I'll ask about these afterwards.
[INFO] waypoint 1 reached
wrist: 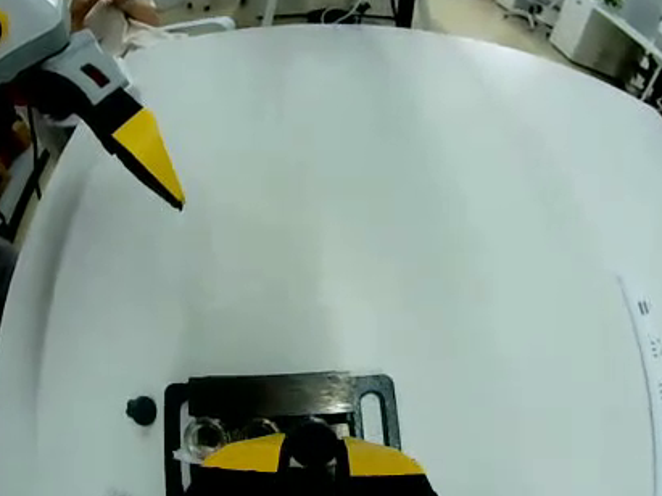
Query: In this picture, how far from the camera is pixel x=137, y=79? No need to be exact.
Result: 37 centimeters.
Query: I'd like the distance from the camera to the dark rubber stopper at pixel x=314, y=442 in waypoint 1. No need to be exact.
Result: 11 centimeters.
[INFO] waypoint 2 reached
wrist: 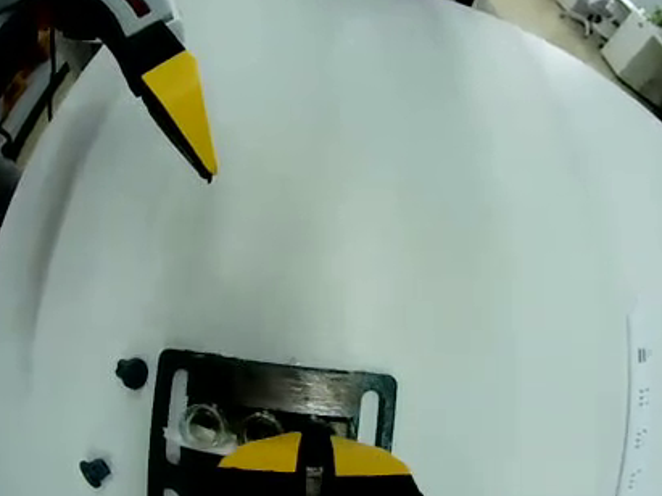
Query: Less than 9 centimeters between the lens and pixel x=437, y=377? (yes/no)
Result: No.
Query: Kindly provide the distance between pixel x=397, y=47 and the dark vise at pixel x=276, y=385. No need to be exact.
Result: 34 centimeters.
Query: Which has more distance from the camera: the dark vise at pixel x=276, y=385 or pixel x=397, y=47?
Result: Pixel x=397, y=47.
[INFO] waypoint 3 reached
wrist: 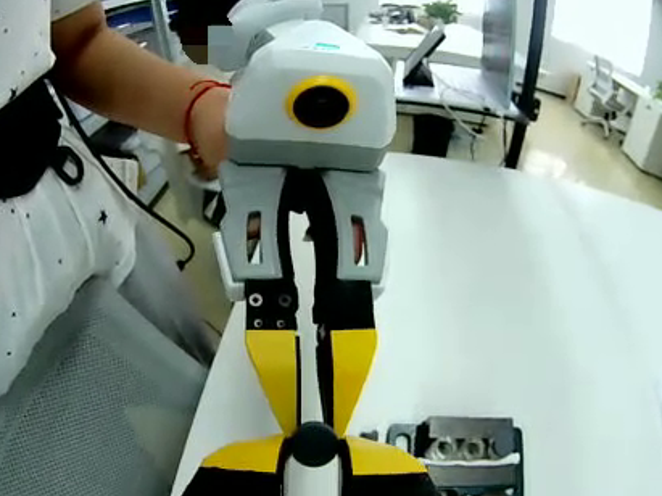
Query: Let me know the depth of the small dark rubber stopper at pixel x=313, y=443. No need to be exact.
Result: 11 centimeters.
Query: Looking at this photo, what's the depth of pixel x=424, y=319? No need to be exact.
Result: 38 centimeters.
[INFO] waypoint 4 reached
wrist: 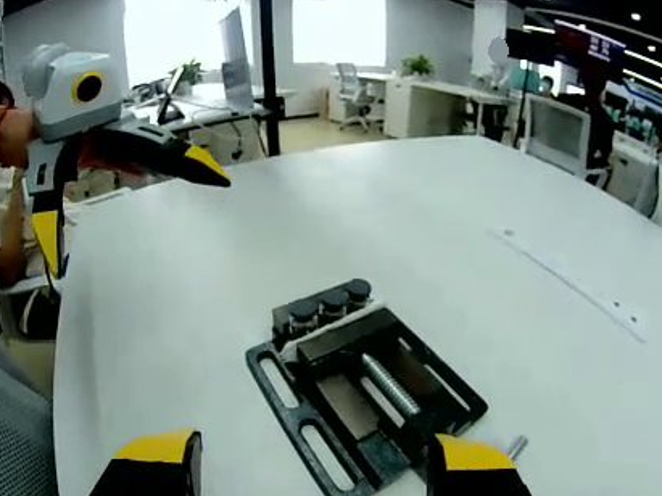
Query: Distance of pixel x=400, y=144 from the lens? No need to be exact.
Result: 88 centimeters.
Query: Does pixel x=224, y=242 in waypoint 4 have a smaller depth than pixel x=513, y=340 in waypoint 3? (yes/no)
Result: No.
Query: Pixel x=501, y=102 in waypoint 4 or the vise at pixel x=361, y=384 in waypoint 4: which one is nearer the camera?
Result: The vise at pixel x=361, y=384 in waypoint 4.
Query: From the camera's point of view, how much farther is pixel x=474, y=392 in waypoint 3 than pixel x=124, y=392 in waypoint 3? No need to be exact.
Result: 6 centimeters.
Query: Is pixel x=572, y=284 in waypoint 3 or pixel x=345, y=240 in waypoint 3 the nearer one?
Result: Pixel x=345, y=240 in waypoint 3.
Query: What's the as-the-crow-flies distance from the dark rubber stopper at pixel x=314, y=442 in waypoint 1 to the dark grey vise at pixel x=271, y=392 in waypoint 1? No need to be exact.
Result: 4 centimeters.
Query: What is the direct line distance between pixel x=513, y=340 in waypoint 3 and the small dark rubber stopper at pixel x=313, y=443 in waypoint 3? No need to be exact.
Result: 33 centimeters.
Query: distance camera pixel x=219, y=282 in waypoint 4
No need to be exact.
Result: 36 centimeters.
